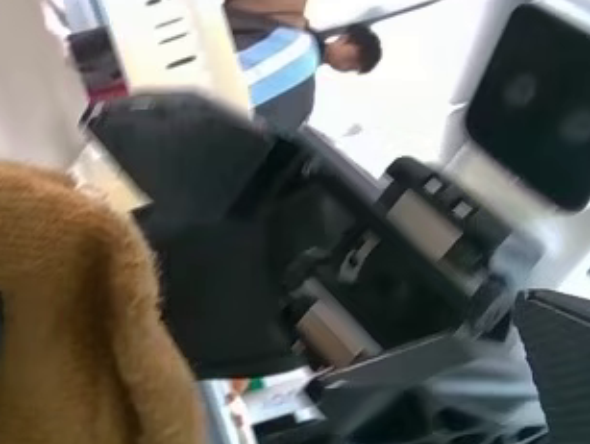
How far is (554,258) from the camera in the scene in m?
0.195

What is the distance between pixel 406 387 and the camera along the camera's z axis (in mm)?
174

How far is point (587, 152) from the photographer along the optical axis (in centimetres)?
17.9

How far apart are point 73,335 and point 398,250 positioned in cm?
9.8

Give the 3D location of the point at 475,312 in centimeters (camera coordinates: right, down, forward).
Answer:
(3.9, 2.0, 17.2)

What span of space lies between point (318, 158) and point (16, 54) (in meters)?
0.279

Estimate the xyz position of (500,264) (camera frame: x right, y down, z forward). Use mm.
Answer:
(46, 10, 178)

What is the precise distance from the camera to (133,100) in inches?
7.34

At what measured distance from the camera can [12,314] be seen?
0.097 metres

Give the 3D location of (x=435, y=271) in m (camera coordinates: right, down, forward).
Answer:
(0.031, 0.012, 0.177)

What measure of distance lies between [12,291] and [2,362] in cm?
1.1

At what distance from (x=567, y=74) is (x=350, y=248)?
62mm

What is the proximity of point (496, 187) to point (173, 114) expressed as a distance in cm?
8.3

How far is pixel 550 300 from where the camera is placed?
99 millimetres

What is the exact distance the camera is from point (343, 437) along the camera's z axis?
0.187 metres

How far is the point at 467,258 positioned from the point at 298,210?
4.6 cm

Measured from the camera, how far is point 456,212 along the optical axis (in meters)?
0.182

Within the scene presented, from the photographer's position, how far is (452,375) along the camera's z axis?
18.0cm
